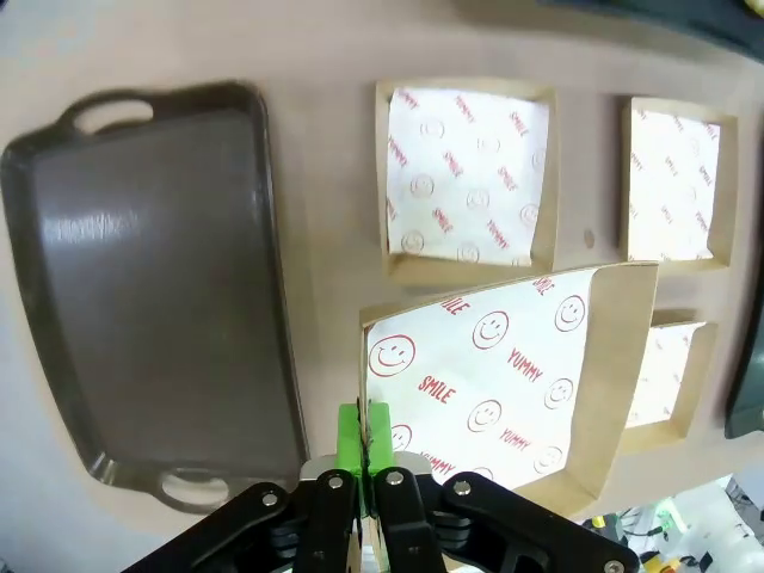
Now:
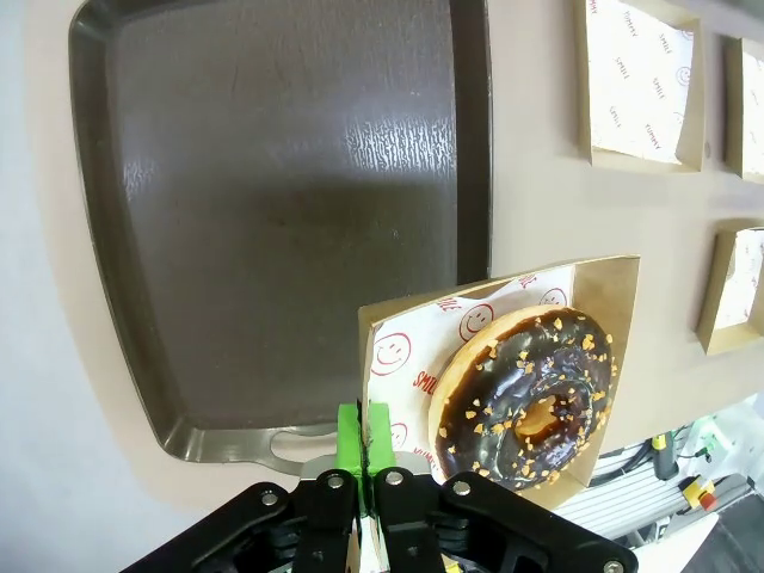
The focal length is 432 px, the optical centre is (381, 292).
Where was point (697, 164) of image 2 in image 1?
[548, 264]
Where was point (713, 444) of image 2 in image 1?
[669, 524]
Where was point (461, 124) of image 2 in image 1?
[266, 245]
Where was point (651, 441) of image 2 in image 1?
[591, 520]
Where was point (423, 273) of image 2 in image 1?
[251, 368]
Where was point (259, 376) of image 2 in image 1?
[147, 430]
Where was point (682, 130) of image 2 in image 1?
[538, 223]
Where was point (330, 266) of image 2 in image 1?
[180, 356]
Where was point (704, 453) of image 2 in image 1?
[661, 531]
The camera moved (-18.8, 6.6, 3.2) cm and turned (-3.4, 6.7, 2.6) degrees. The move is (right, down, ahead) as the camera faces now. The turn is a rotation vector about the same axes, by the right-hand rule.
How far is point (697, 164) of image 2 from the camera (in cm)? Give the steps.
Same point in image 1: (548, 264)
Lens distortion: too large to triangulate
Estimated depth ~ 29.5 cm
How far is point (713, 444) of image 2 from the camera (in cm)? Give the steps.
Same point in image 1: (669, 524)
Lens distortion: too large to triangulate
Estimated depth ~ 65.9 cm
